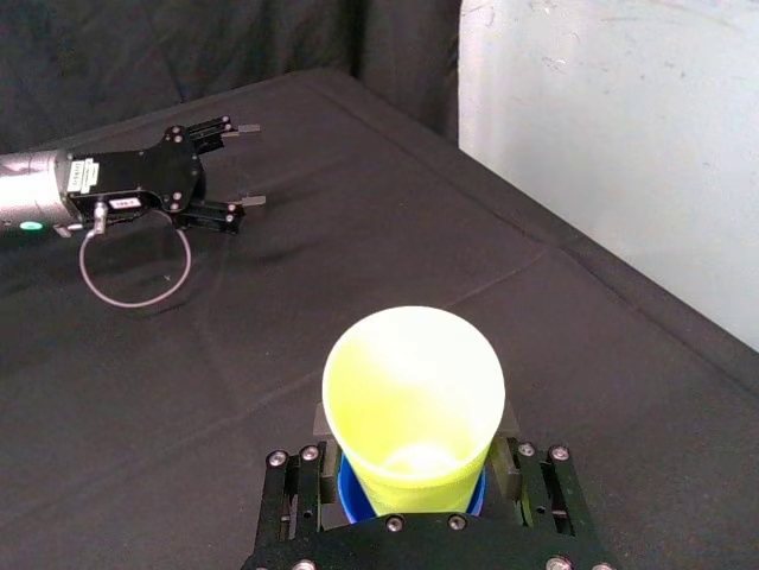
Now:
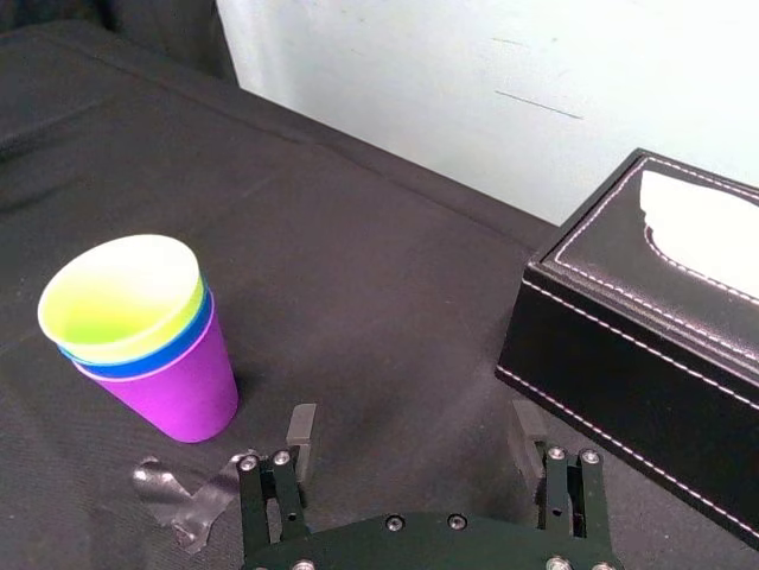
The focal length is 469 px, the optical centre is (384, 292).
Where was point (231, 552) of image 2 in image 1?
out of view
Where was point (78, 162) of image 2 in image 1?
[324, 220]
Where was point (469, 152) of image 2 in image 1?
[703, 253]
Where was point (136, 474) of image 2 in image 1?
out of view
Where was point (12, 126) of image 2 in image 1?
[274, 172]
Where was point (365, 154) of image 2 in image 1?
[609, 270]
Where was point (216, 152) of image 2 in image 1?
[450, 234]
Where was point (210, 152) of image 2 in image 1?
[444, 233]
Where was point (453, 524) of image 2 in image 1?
on the gripper
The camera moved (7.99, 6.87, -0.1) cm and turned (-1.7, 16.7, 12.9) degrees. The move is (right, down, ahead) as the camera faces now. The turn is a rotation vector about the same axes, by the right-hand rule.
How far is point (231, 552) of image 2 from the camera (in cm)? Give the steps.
Same point in image 1: out of view, so can't triangulate
Estimated depth ~ 22.0 cm
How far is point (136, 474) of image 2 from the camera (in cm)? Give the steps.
Same point in image 1: out of view, so can't triangulate
Estimated depth ~ 24.5 cm
